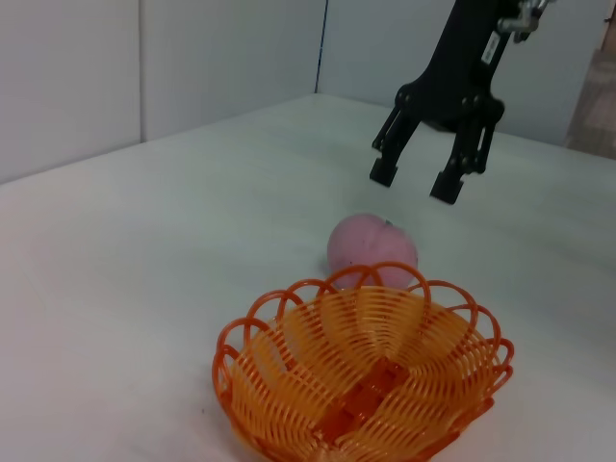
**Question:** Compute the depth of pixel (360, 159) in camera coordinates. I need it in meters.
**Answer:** 0.658 m

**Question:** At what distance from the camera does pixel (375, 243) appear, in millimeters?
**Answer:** 385 mm

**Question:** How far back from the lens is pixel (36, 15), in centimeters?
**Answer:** 47.5 cm

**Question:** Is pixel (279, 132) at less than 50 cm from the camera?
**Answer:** nope

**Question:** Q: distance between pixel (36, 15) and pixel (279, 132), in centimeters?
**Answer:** 31.0 cm

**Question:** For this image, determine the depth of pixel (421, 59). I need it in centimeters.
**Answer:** 82.3 cm

